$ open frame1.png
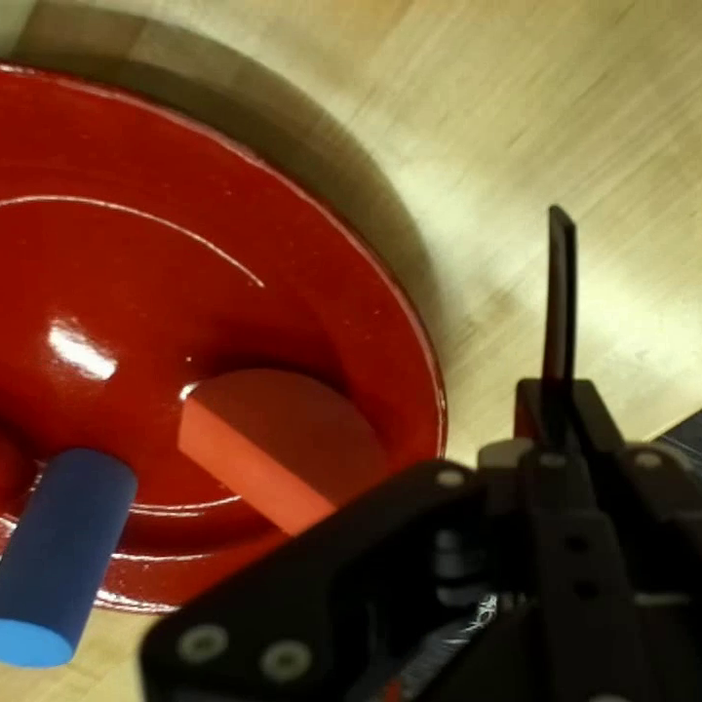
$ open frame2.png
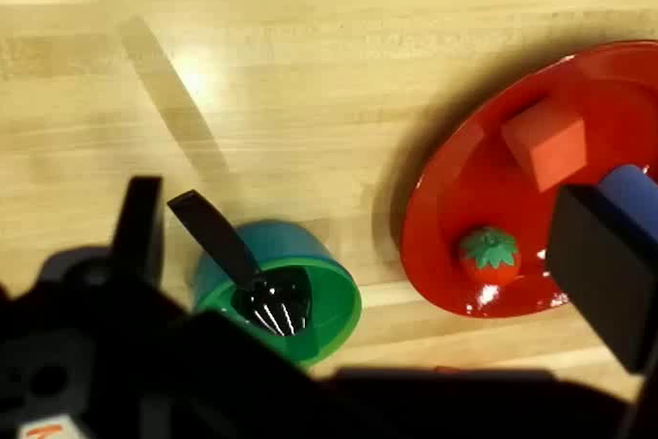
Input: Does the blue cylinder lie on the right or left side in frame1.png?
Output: Left
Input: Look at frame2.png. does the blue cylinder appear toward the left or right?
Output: Right
